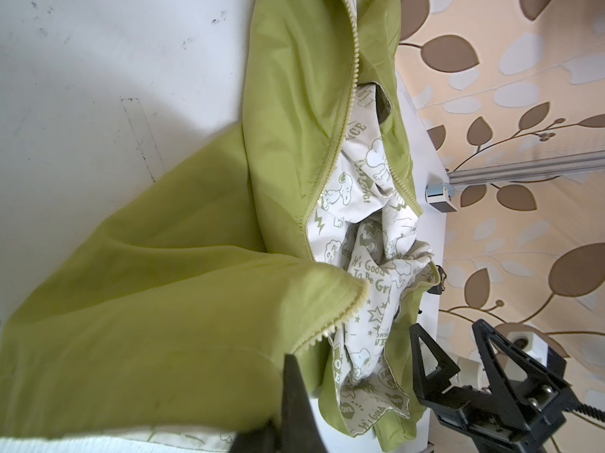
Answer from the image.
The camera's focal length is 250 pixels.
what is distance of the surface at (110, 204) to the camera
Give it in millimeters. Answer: The camera is 161mm from the surface at (110, 204).
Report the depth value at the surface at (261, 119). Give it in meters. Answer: About 0.233m.
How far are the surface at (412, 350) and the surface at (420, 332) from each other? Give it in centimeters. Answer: Roughly 2.8cm in a straight line.
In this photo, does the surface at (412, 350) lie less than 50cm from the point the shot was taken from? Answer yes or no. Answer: Yes
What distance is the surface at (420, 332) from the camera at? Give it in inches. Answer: About 14.6in from the camera.
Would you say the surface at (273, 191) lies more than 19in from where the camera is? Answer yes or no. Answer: No
